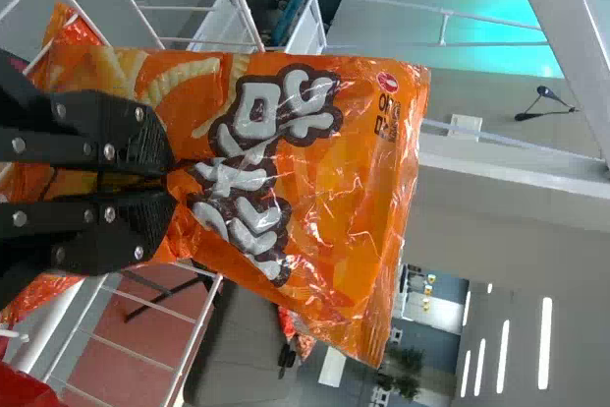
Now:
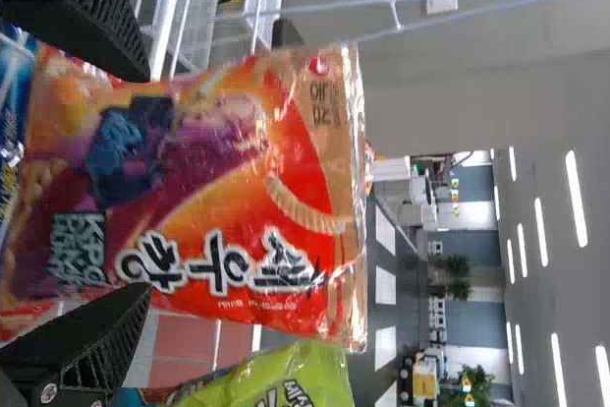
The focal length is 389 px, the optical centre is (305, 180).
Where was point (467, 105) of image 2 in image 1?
[462, 236]
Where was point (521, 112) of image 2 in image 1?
[514, 259]
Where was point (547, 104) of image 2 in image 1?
[542, 261]
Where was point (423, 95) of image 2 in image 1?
[422, 214]
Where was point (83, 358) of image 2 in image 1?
on the gripper
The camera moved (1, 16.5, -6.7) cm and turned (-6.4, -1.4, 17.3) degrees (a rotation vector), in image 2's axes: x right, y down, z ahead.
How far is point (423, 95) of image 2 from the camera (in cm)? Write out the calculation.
Same point in image 1: (422, 214)
Lens distortion: small
Without the rotation = (422, 214) rotated by (6.4, 1.4, -17.3) degrees = (431, 133)
Parallax in y = 133 - 95 = 38 px
Pixels from centre = 133 - 180 = -47 px
Depth = (focal length * move down - pixels from centre * move ahead) / parallax = (389 * 16.5 - (-47) * (-6.7)) / 38 = (6418.5 - 314.9) / 38 = 6103.6 / 38 = 160.6 cm
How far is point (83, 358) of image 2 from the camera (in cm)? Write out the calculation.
Same point in image 1: it moves with the camera, so can't triangulate
Depth by eye ≈ 10.0 cm
